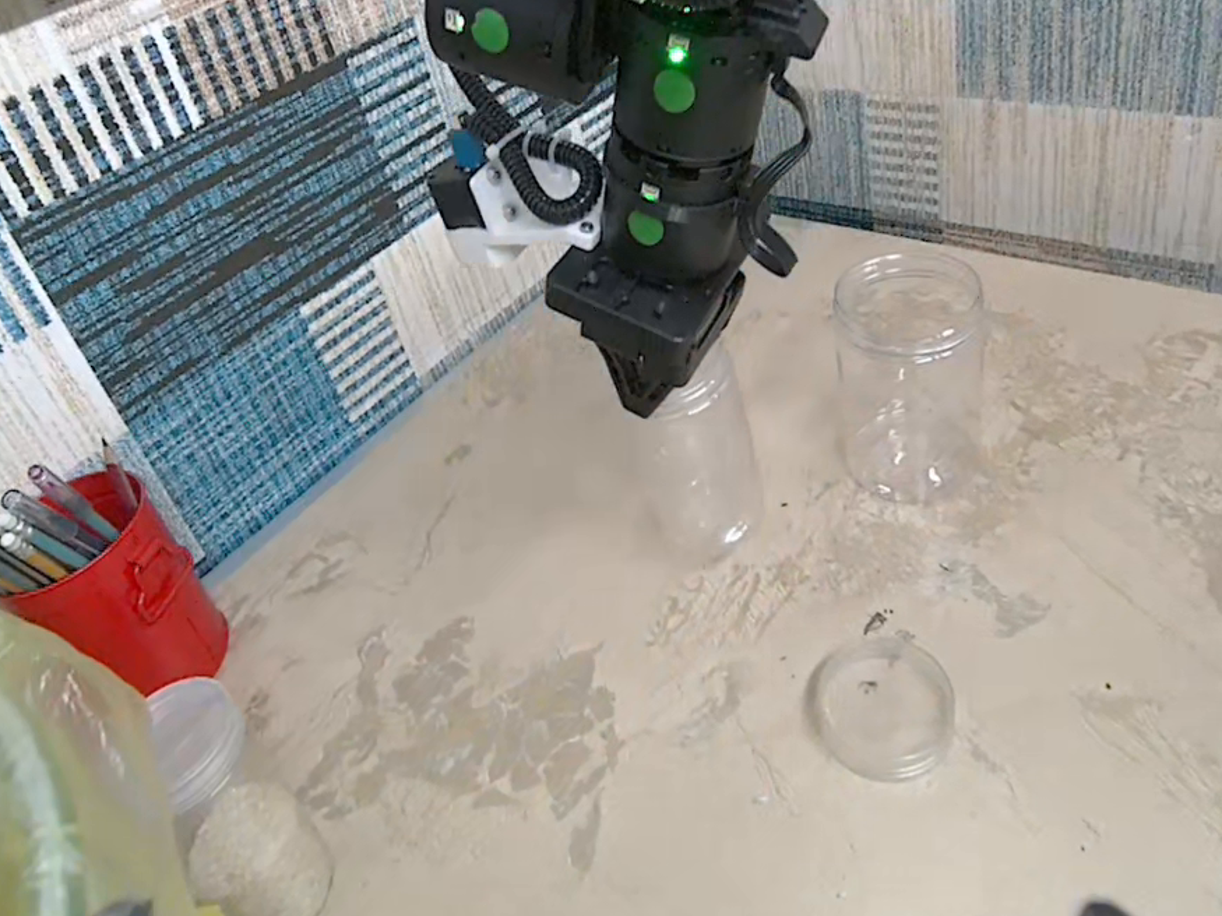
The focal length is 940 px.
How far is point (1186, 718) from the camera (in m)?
0.42
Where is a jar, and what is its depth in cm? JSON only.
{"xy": [698, 458], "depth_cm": 52.8}
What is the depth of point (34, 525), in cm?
48.6
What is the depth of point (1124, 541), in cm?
49.7
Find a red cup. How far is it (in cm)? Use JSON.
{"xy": [130, 610], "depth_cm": 53.5}
